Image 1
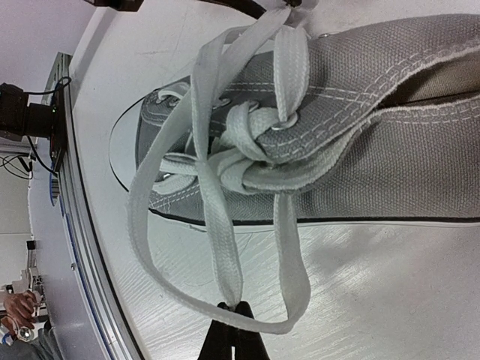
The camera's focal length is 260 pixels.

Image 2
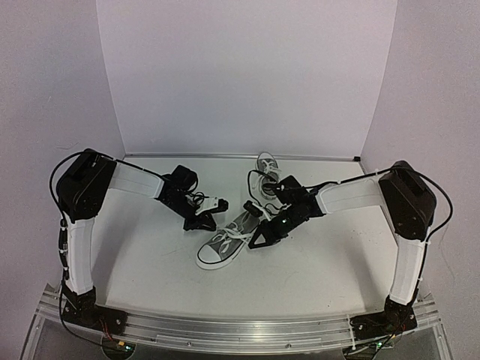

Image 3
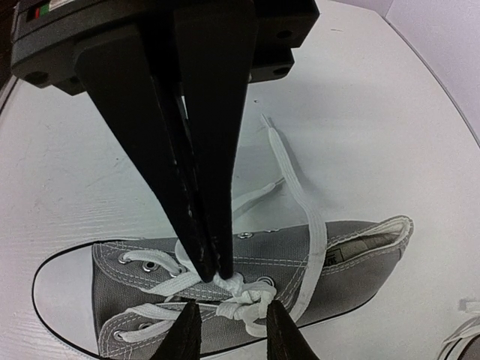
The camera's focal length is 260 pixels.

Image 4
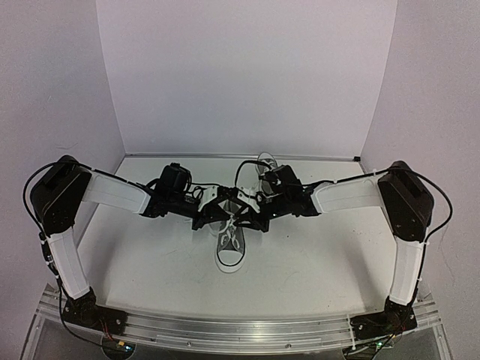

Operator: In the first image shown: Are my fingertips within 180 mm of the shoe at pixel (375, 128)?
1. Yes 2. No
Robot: 1.
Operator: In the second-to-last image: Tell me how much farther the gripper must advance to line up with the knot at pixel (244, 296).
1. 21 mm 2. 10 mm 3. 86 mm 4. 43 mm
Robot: 1.
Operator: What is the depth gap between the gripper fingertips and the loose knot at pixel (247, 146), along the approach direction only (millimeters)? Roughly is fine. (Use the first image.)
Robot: 12 mm.
